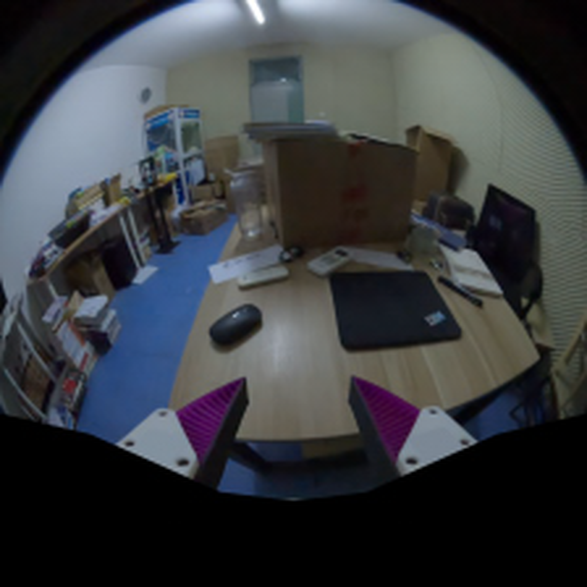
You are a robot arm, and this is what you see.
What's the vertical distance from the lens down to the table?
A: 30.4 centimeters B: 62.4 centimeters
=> A
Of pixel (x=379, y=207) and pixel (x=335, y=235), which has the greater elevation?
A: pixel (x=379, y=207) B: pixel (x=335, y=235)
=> A
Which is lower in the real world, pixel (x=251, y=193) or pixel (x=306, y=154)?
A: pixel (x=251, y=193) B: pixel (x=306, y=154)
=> A
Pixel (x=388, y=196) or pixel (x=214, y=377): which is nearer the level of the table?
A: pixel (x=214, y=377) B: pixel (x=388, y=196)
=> A
